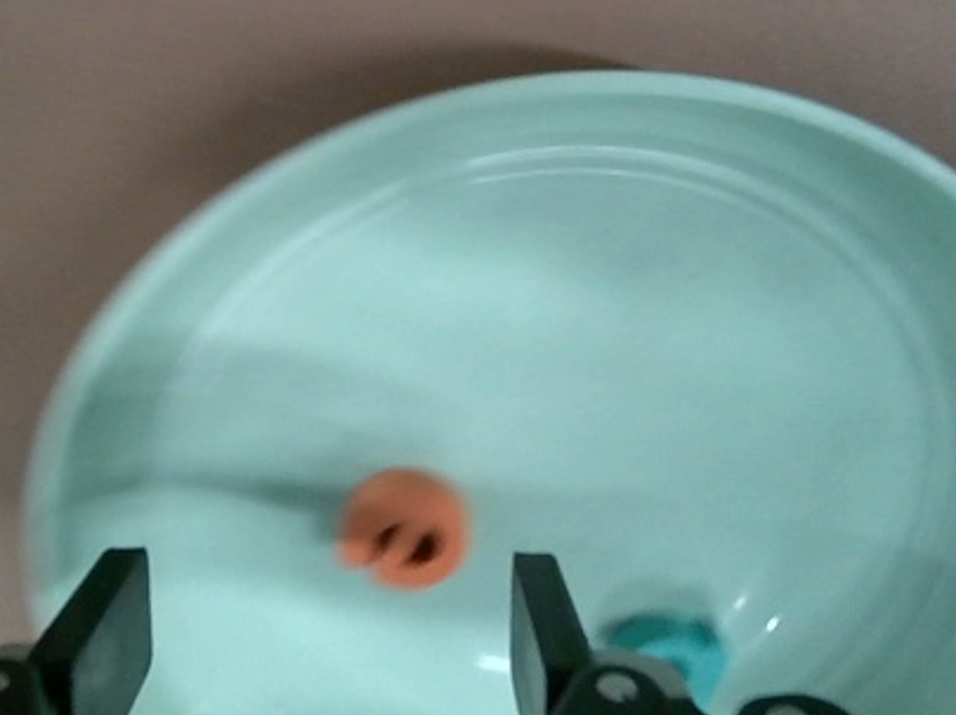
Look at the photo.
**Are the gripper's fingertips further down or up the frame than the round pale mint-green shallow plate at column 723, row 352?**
Down.

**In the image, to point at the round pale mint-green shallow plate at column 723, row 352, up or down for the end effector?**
Up.

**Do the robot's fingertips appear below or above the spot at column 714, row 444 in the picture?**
Below.

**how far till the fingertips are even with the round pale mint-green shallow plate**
1.5 cm.

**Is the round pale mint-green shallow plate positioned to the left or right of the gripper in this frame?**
Right.

